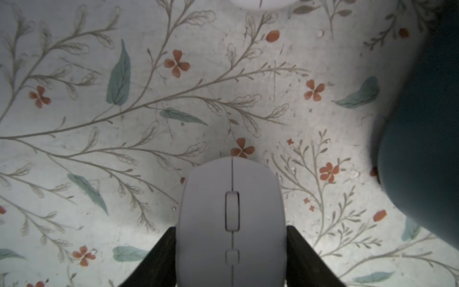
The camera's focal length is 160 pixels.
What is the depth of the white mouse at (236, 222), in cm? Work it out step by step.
True size ~ 5.3 cm
Edge pixels: (178, 222), (285, 222)
Size in the image = 285 - 178 = 107 px
Distance = focal length * true size / size in the image = 160 * 5.3 / 107 = 7.9 cm
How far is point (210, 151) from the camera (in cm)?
10.3
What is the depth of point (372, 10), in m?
0.09
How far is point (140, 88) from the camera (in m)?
0.10
